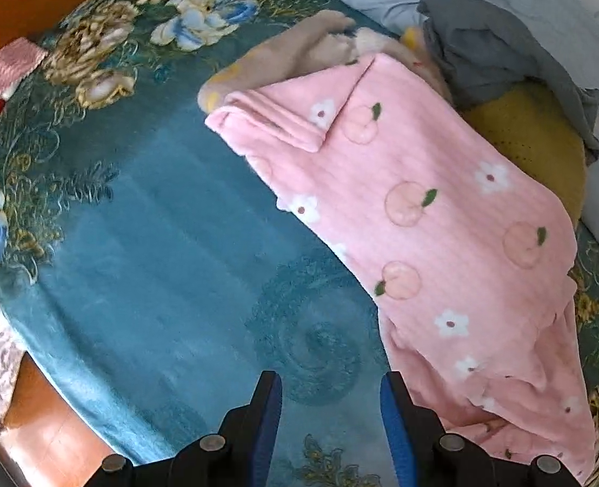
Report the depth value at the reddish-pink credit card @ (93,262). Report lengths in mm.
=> No reddish-pink credit card in view.
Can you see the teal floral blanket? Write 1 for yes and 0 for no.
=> 1
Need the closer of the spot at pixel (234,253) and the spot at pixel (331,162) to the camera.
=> spot at pixel (331,162)
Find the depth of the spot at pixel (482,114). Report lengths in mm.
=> 304
